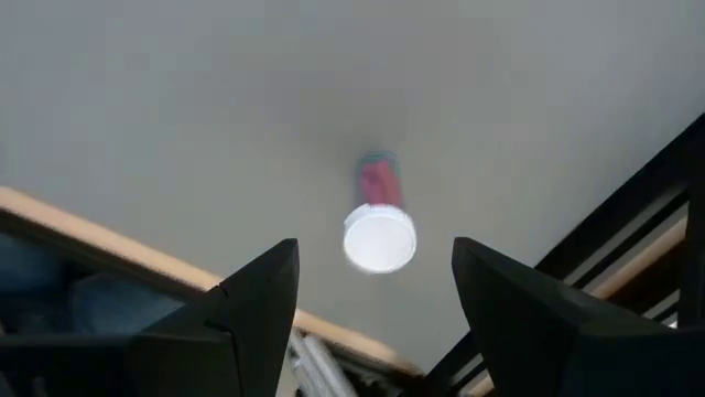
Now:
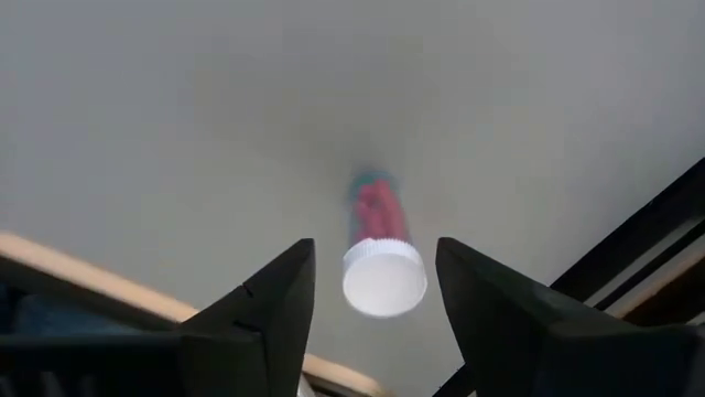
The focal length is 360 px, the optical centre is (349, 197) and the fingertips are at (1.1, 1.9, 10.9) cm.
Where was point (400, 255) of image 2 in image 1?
[394, 218]
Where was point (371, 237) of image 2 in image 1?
[368, 203]
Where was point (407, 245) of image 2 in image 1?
[400, 211]
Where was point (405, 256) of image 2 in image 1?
[398, 219]
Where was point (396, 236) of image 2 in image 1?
[390, 203]
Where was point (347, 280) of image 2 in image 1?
[347, 239]
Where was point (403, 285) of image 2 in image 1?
[399, 242]
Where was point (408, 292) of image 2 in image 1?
[402, 249]
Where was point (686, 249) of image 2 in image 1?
[669, 218]
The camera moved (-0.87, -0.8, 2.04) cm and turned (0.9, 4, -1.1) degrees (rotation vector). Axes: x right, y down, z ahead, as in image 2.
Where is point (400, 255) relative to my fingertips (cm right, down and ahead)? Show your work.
Match in image 1: (394, 218)
Lens distortion: small
Corrected for the turn = (394, 218) rotated by (-0.9, -4, 1.1) degrees = (368, 224)
Parallax in x = 368 - 400 = -32 px
Pixels from centre = 368 - 349 = 19 px
Depth = (focal length * move right - pixels from centre * move ahead) / parallax = (360 * (-0.87) - 19 * 2.04) / (-32) = (-313.2 - 38.76) / (-32) = -351.96 / (-32) = 11.0 cm
Right of the camera = (x - centre x) * depth / focal length = (400 - 349) * 11.0 / 360 = 1.6 cm
Down from the camera = (y - centre y) * depth / focal length = (255 - 197) * 11.0 / 360 = 1.8 cm
Offset = (right, down, depth) - fingertips = (1.6, 1.8, 11.0) - (1.1, 1.9, 10.9) = (0.5, -0.1, 0.1) cm
Would the fingertips close on that exact spot? yes
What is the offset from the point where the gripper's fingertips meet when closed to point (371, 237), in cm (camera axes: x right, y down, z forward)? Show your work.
Match in image 1: (368, 203)
Lens distortion: small
Corrected for the turn = (368, 203) rotated by (-0.9, -4, 1.1) degrees = (343, 209)
Parallax in x = 343 - 371 = -28 px
Pixels from centre = 343 - 349 = -6 px
Depth = (focal length * move right - pixels from centre * move ahead) / parallax = (360 * (-0.87) - (-6) * 2.04) / (-28) = (-313.2 - (-12.24)) / (-28) = -300.96 / (-28) = 10.7 cm
Right of the camera = (x - centre x) * depth / focal length = (371 - 349) * 10.7 / 360 = 0.7 cm
Down from the camera = (y - centre y) * depth / focal length = (237 - 197) * 10.7 / 360 = 1.2 cm
Offset = (right, down, depth) - fingertips = (0.7, 1.2, 10.7) - (1.1, 1.9, 10.9) = (-0.4, -0.7, -0.2) cm
Would the fingertips close on that exact spot? yes
